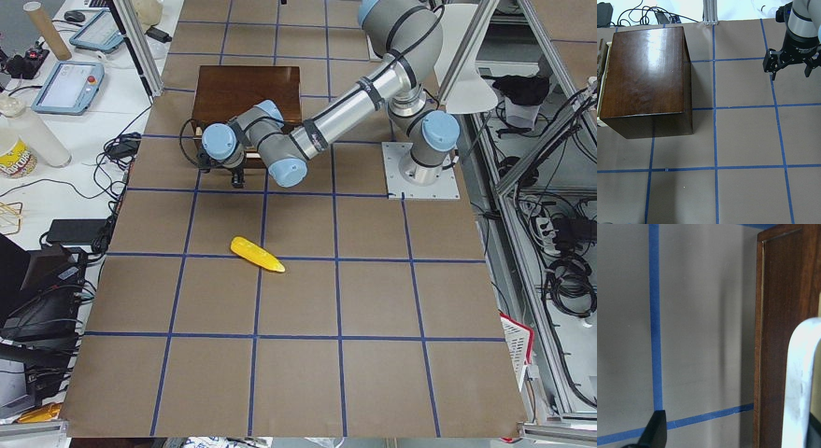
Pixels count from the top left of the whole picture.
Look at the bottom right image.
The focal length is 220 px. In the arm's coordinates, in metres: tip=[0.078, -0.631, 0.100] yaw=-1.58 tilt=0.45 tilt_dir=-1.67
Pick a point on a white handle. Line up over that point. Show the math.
White handle: at (804, 378)
Where the gripper would land: (684, 373)
Error right in the picture ≈ 0.026 m
Error up in the picture ≈ 0.037 m (as if seen from straight overhead; perspective puts the point's pixel below the landing spot)
Picture right, in the arm's axes = (cos(yaw), sin(yaw)) = (cos(-1.58), sin(-1.58)) = (-0.009, -1.000)
Picture up, in the arm's axes = (-sin(yaw), cos(yaw)) = (1.000, -0.009)
Move = error right × picture right + error up × picture up = 0.026 × (-0.009, -1.000) + 0.037 × (1.000, -0.009) = (0.037, -0.026) m
New position = tip + move = (0.078, -0.631) + (0.037, -0.026) = (0.115, -0.657) m
Distance to move = √(0.037² + (-0.026)²) = 0.045 m
Lined up before the move (within 0.02 m)? 0.045 ≥ 0.02, so no
